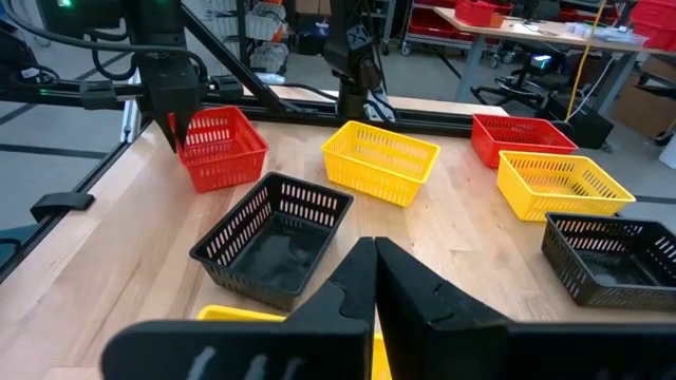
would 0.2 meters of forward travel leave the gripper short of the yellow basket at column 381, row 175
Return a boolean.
True
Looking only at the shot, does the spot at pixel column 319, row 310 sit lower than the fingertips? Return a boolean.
True
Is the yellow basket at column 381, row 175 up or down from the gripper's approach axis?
Down
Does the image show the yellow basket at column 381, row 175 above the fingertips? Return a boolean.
True
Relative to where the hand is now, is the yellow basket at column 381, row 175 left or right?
Right
